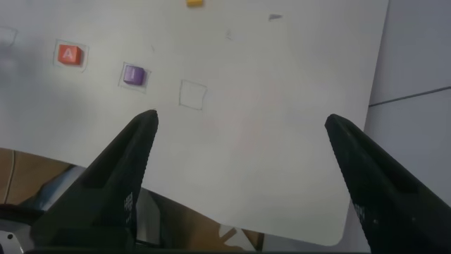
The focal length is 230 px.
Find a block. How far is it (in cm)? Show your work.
Location: (69, 52)
Edges: (68, 64), (70, 45)
Size in pixels = sqrt((70 - 68)^2 + (64 - 45)^2) = 19 px
Actual size: about 3.3 cm
Distance = focal length * actual size / size in pixels = 230 * 3.3 / 19 = 39.9 cm
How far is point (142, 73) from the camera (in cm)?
41.5
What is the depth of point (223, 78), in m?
0.45
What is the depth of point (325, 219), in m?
0.46
